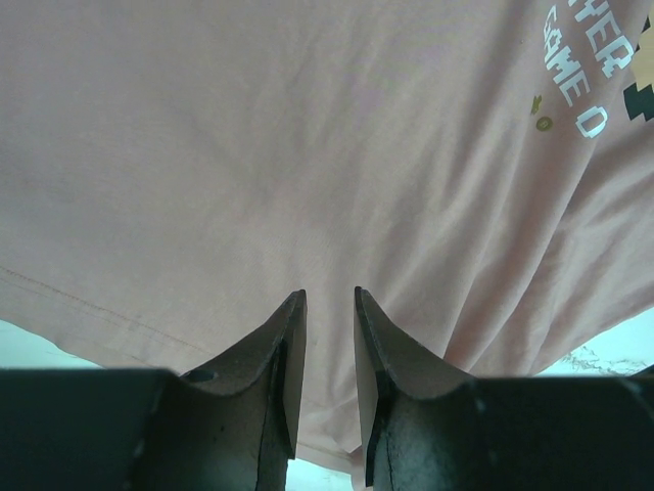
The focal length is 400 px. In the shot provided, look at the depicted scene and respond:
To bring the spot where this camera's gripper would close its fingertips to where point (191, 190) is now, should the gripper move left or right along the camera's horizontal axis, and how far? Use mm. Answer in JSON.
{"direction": "left", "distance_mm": 71}

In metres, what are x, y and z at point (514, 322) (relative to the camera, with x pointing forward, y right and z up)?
(0.291, 0.133, -0.055)

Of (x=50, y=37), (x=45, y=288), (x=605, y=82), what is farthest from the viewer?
(x=45, y=288)

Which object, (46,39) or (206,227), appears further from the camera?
(206,227)

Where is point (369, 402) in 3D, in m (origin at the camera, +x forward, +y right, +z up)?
(0.104, 0.010, -0.041)

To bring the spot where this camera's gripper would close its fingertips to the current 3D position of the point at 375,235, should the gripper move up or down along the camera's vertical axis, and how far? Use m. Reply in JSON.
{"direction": "up", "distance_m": 0.025}

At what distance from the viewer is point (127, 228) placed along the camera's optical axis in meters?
0.212

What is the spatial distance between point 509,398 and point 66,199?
0.741ft

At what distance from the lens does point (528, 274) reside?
0.258 metres

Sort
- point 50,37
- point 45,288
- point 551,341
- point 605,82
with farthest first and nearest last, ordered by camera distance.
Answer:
1. point 551,341
2. point 45,288
3. point 605,82
4. point 50,37

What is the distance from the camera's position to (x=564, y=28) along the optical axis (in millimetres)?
186

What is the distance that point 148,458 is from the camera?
0.115 feet

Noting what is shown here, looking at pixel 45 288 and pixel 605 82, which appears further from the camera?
pixel 45 288

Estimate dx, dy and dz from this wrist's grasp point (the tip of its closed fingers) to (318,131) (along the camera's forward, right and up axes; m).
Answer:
(0.048, -0.005, 0.076)

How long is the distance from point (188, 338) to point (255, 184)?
0.388 feet

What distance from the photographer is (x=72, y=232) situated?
0.685 ft

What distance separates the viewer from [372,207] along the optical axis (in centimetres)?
22.1

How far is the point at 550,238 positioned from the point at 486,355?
0.110 metres

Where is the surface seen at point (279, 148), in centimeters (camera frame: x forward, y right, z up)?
(20.0, -2.7, 4.9)

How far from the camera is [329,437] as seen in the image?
34.7 cm

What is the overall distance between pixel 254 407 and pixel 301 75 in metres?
0.158

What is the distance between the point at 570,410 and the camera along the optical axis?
0.032 m

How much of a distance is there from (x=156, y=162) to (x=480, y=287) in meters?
0.211

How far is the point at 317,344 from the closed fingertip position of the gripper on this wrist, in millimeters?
139

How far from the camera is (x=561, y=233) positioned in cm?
25.2

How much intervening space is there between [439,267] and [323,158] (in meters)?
0.106
